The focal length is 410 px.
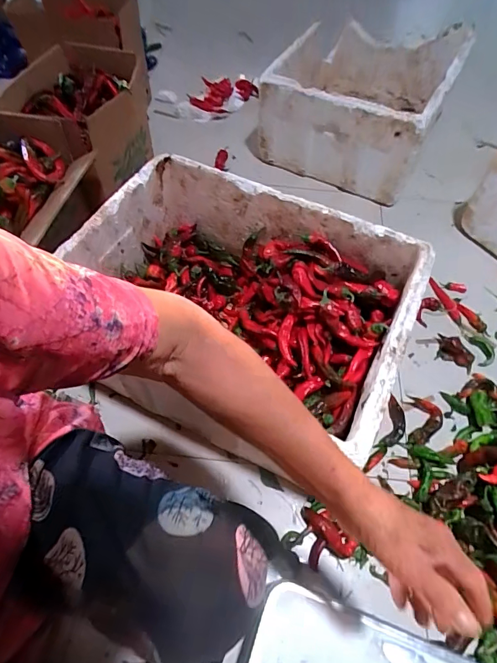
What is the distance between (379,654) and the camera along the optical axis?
53.8cm

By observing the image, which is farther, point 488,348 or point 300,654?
point 488,348

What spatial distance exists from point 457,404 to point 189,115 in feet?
3.747

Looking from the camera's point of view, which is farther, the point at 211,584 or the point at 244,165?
the point at 244,165

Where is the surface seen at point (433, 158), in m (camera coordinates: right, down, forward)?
(0.506, -0.476, 1.123)

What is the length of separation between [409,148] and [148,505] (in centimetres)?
100.7

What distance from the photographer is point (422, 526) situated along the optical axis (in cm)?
34.9

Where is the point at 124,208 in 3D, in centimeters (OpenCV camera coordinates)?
(-24.1, -23.9, 79.8)

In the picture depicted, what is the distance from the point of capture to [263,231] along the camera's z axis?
853 millimetres

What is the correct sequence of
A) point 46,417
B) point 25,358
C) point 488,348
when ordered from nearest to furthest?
1. point 25,358
2. point 46,417
3. point 488,348

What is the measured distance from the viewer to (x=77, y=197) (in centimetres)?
98.0

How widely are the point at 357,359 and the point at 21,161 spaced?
0.741 meters

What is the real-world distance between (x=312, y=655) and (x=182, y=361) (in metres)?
0.461

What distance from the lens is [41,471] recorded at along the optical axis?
38.2 cm

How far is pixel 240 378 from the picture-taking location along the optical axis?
14.00 inches

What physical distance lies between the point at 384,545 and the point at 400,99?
158.9cm

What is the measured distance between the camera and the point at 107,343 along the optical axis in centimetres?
29.4

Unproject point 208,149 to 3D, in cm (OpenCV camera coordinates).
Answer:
(-12.6, -57.7, 129.9)

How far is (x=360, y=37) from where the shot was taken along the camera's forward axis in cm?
121.4

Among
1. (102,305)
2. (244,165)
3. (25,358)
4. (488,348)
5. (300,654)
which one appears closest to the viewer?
(25,358)

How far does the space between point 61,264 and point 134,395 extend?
0.514 m

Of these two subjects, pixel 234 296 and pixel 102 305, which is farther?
pixel 234 296

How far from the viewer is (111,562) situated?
29.5 cm
